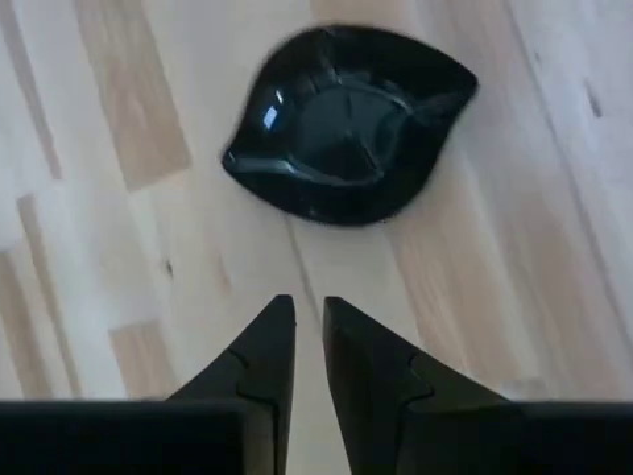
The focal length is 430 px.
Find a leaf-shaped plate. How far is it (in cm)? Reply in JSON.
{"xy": [348, 122], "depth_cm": 18.6}
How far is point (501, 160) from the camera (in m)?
0.191
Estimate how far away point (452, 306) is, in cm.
19.8
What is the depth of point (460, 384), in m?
0.062
